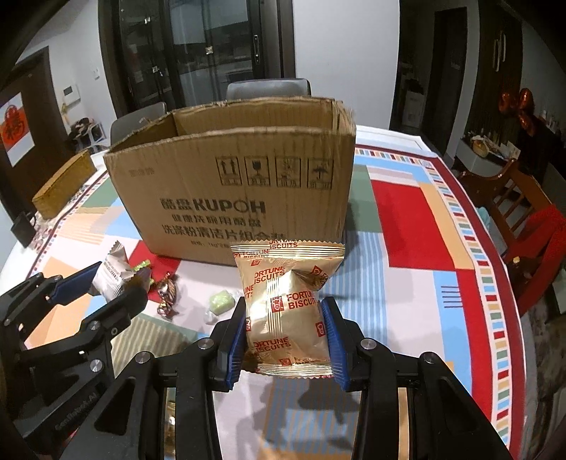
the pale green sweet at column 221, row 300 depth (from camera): 20.6 centimetres
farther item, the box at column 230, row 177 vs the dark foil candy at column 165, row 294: the dark foil candy
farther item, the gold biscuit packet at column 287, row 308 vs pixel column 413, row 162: pixel column 413, row 162
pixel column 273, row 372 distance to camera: 8.9 centimetres
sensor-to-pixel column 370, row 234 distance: 26.8 centimetres
